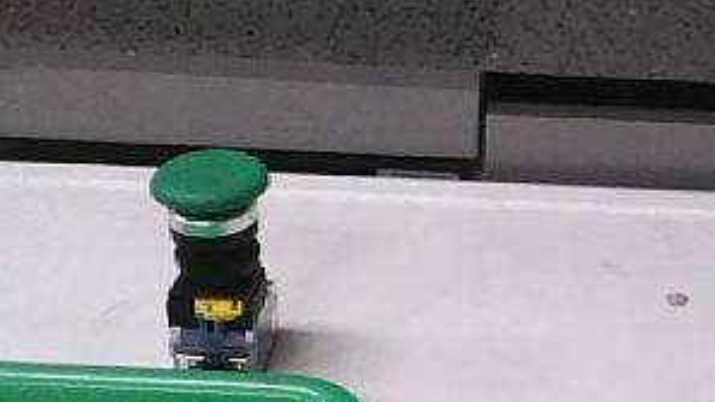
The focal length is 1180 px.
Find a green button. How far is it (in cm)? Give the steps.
Position in the image: (210, 184)
Edges: (150, 182), (268, 182)
Span in the image = 268 - 150 = 118 px
True span ≈ 3.7 cm
Depth = focal length × true span / span in the image = 1180 × 3.7 / 118 = 37.0 cm
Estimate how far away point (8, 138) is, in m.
0.571
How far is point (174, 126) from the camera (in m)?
0.563
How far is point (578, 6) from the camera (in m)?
0.502
